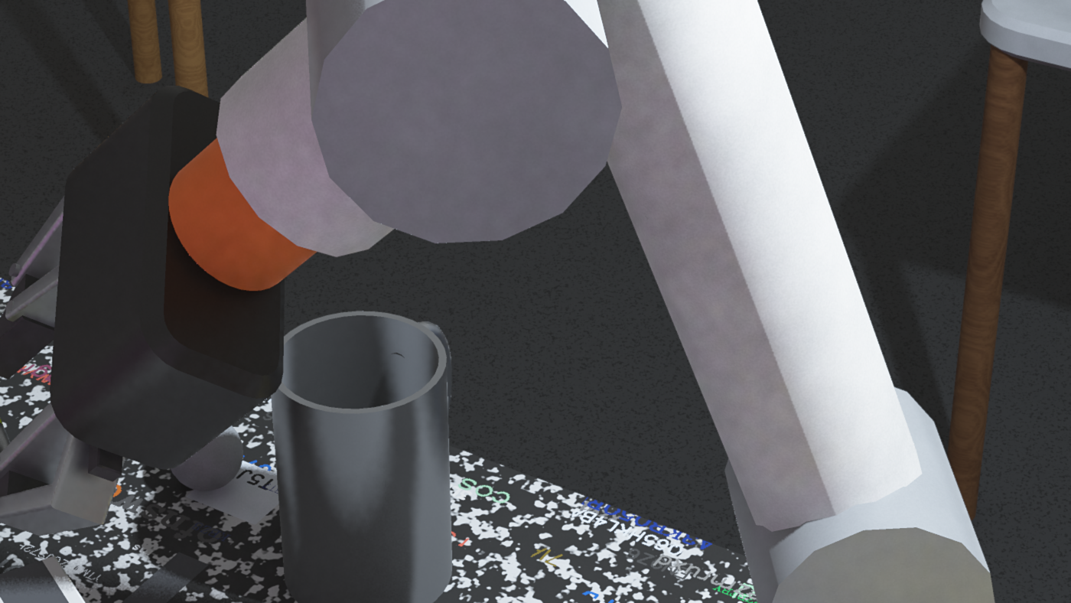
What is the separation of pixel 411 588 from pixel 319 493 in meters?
0.061

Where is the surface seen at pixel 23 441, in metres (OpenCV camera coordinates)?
(-0.159, 0.044, 0.809)

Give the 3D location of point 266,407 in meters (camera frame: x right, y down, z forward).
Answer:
(-0.121, 0.048, 1.168)

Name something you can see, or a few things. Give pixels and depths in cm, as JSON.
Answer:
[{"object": "mug", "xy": [364, 461], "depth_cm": 100.0}]

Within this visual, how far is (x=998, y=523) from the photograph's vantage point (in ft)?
6.934

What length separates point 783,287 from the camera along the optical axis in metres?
0.823

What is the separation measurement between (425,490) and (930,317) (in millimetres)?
1398

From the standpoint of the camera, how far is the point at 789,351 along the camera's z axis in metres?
0.836

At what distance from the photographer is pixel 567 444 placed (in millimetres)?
2203

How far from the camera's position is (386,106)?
0.668m

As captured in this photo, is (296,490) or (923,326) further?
(923,326)

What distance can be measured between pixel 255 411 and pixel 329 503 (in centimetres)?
16.2

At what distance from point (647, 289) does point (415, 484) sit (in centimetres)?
139.4

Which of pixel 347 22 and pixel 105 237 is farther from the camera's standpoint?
pixel 105 237

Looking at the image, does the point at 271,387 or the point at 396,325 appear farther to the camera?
the point at 396,325

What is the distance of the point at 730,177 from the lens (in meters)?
0.798

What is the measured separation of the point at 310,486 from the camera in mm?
1013

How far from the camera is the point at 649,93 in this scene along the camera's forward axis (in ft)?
2.558
